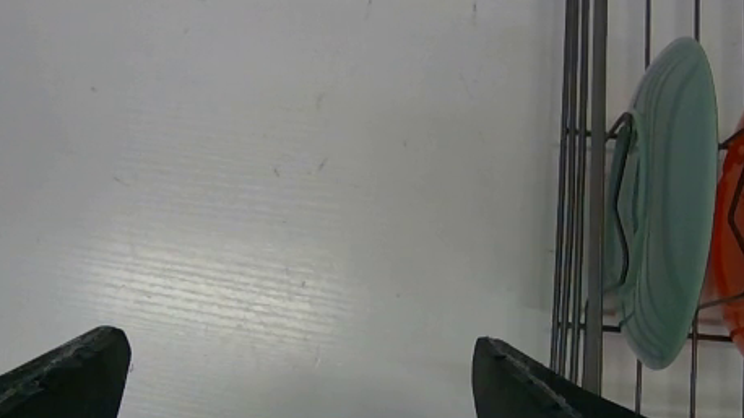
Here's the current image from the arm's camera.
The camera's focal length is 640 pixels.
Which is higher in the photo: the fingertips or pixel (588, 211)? pixel (588, 211)
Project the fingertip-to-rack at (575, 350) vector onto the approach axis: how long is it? approx. 113 millimetres
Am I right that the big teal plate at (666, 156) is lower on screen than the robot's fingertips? no
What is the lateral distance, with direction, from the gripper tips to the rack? right by 147 millimetres
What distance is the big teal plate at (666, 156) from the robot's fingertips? approx. 181 millimetres
